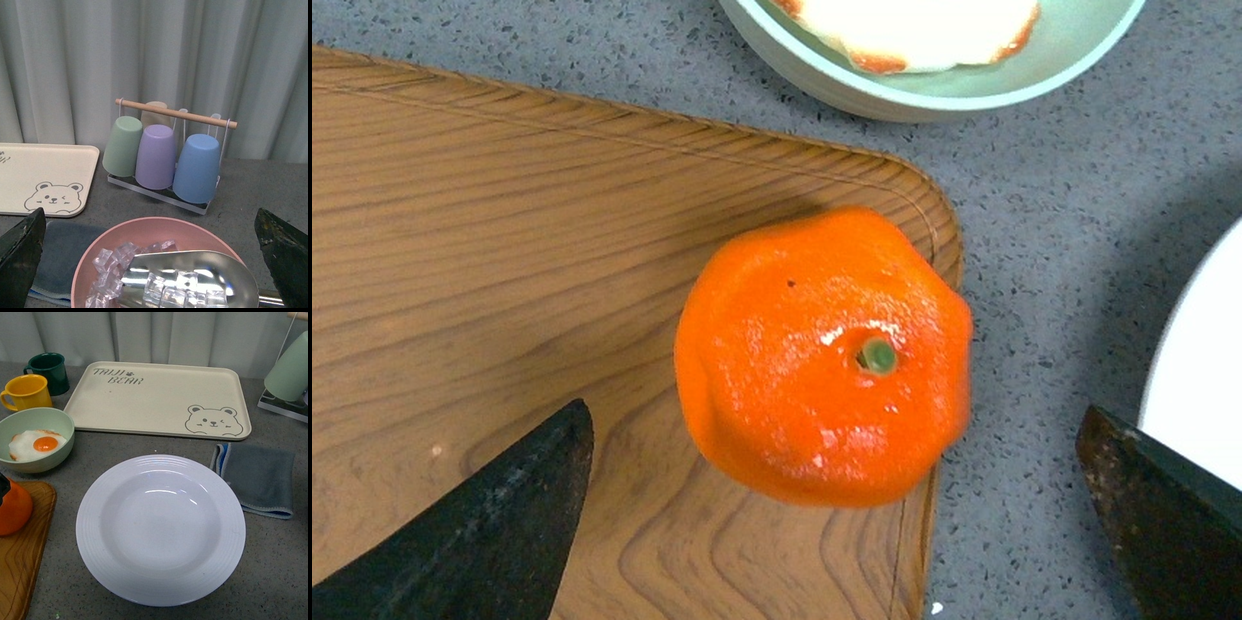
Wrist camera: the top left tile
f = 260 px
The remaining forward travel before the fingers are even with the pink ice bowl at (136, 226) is 18.3 centimetres.
